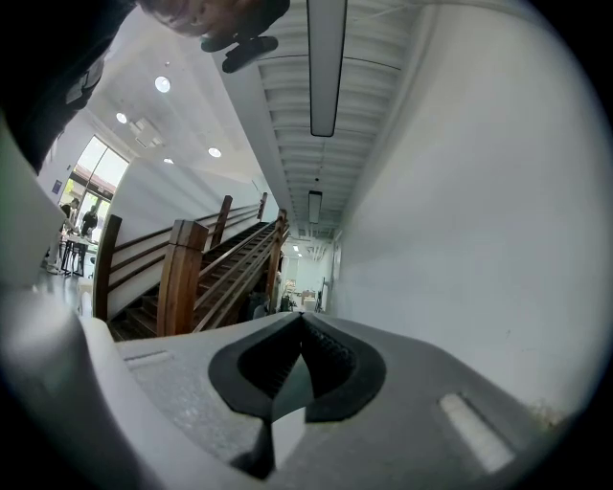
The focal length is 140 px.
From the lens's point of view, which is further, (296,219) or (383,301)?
(296,219)

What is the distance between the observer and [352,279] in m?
1.763

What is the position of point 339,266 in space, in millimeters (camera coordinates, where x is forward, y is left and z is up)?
(2749, -726, -484)

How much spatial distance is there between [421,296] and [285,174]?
2.253 m

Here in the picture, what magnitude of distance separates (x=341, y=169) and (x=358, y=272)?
1.395 metres

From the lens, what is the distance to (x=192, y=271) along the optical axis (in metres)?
0.872

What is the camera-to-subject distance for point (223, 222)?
11.239 ft

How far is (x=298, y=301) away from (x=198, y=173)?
3.879 meters

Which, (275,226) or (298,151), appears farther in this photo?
(275,226)

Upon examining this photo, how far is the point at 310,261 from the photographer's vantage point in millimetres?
3887

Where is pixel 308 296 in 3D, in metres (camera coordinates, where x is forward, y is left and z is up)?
(3.792, -0.173, -1.490)

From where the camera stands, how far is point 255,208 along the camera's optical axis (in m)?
4.821

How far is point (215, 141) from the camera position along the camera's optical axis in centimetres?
204.0

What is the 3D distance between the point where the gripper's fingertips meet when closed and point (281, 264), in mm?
3602

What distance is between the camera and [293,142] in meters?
1.516

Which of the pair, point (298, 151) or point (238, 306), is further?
point (238, 306)

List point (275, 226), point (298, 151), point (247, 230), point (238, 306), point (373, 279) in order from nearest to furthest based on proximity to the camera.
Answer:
point (373, 279), point (298, 151), point (238, 306), point (275, 226), point (247, 230)

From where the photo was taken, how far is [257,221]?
484.5 cm

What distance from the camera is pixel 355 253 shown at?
5.897 ft

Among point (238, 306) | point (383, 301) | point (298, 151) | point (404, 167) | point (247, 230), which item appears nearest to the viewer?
point (404, 167)

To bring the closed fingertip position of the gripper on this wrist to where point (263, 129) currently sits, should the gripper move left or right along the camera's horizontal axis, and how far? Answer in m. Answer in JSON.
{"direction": "left", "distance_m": 0.377}

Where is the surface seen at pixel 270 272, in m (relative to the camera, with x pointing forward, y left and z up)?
(2.804, 0.640, -0.608)

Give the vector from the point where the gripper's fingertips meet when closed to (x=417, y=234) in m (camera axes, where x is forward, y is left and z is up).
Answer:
(0.524, -0.602, 0.089)

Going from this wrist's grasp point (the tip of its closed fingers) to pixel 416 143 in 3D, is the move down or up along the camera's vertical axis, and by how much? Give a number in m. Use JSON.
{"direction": "up", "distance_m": 0.622}

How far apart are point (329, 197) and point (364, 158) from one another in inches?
43.66

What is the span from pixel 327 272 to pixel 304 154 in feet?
9.284

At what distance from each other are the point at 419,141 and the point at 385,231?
66.2 cm
